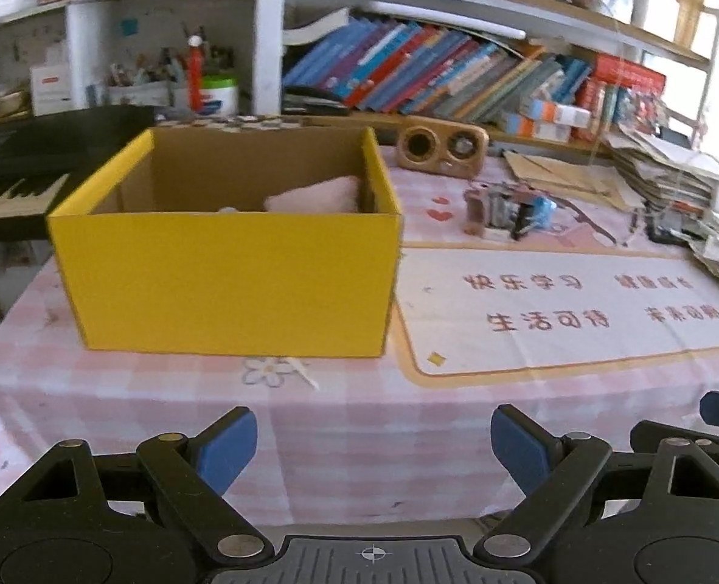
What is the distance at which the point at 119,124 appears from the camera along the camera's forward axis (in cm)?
66.2

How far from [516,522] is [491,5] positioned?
3.109ft

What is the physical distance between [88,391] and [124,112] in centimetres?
61.7

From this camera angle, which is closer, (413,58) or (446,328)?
(446,328)

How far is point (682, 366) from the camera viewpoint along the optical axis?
1.150ft

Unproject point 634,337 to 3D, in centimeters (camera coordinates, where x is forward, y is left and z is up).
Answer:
(38.1, -26.6, -4.3)

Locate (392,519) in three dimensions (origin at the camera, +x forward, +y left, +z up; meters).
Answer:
(0.401, -0.031, -0.221)

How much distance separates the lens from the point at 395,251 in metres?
0.284

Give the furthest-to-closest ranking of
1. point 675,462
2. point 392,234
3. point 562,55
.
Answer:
point 562,55, point 392,234, point 675,462

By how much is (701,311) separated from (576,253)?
0.177m

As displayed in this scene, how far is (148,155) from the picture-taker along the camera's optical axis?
41.7 centimetres

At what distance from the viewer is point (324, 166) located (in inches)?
17.87

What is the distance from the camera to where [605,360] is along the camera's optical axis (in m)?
0.353

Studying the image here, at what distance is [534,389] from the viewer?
32.1 cm

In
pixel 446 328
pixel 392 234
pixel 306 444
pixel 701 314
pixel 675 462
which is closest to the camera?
pixel 675 462

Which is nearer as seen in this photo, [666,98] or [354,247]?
[354,247]

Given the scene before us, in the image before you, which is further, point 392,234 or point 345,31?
point 345,31

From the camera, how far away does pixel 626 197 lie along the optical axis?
2.294 ft

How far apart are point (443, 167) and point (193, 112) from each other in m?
0.503

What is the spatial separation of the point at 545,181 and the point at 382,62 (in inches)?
14.70

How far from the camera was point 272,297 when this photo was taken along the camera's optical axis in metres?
0.295

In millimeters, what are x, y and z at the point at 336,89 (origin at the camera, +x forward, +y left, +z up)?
(801, 45, 384)

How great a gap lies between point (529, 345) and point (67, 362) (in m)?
0.378
